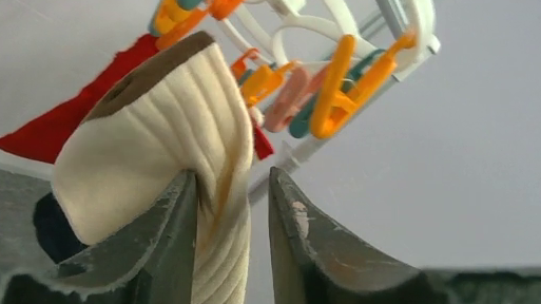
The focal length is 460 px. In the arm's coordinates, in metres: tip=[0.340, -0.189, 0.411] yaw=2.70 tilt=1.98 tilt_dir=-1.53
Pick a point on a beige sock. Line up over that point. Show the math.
Beige sock: at (153, 144)
Spot straight below the gripper: (232, 179)
Offset right in the image ≈ -0.026 m
Offset up in the image ≈ 0.005 m
Image right, in the arm's axes = (cos(yaw), sin(yaw)) = (cos(2.70), sin(2.70)) = (-0.904, 0.427)
Image up, in the arm's axes = (-sin(yaw), cos(yaw)) = (-0.427, -0.904)
Move = offset right · image right + offset up · image up = -0.026 · (-0.904, 0.427) + 0.005 · (-0.427, -0.904) = (0.021, -0.016) m
New position = tip + move = (0.340, -0.189) + (0.021, -0.016) = (0.361, -0.205) m
Distance to move = √(0.021² + (-0.016)²) = 0.026 m
Lined up before the move (within 0.02 m)? 0.026 ≥ 0.02, so no
